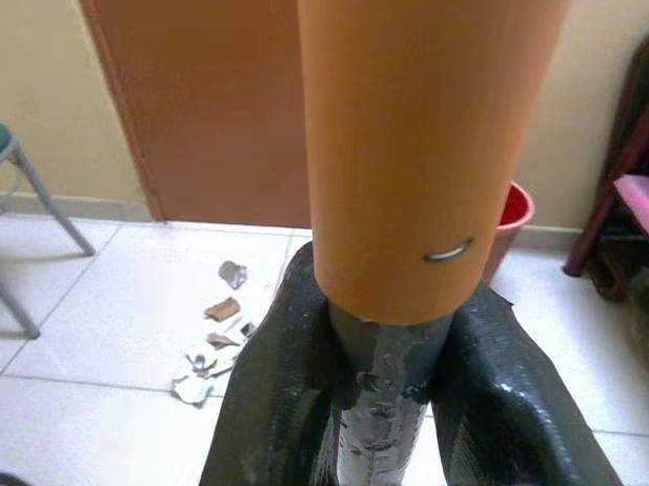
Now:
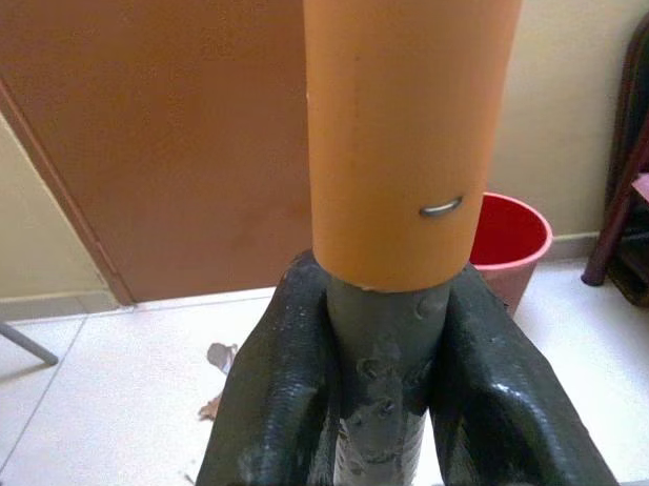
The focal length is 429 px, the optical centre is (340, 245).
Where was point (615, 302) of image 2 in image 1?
[587, 292]
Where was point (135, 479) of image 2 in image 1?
[144, 350]
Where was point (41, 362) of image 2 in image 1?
[82, 251]
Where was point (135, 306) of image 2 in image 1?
[164, 223]
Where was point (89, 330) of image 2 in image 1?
[124, 234]
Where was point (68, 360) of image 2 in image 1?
[103, 254]
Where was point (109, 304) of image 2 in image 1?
[144, 216]
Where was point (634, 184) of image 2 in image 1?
[617, 184]
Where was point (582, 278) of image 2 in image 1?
[562, 267]
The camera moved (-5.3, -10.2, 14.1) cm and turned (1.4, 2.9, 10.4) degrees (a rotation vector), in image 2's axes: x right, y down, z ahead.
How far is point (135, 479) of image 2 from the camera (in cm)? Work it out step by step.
Match in image 1: (144, 350)
Lens distortion: small
Without the rotation = (144, 350) rotated by (-1.4, -2.9, -10.4) degrees = (140, 401)
Parallax in y = 401 - 479 = -78 px
Pixels from centre = 401 - 245 = 156 px
Depth = (focal length * move down - pixels from centre * move ahead) / parallax = (429 * (-10.2) - 156 * 14.1) / (-78) = (-4375.8 - 2199.6) / (-78) = -6575.4 / (-78) = 84.3 cm
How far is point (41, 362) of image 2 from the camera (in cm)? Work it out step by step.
Match in image 1: (82, 251)
Lens distortion: small
Without the rotation = (82, 251) rotated by (-1.4, -2.9, -10.4) degrees = (58, 312)
Parallax in y = 312 - 362 = -50 px
Pixels from centre = 312 - 245 = 67 px
Depth = (focal length * move down - pixels from centre * move ahead) / parallax = (429 * (-10.2) - 67 * 14.1) / (-50) = (-4375.8 - 944.7) / (-50) = -5320.5 / (-50) = 106.4 cm
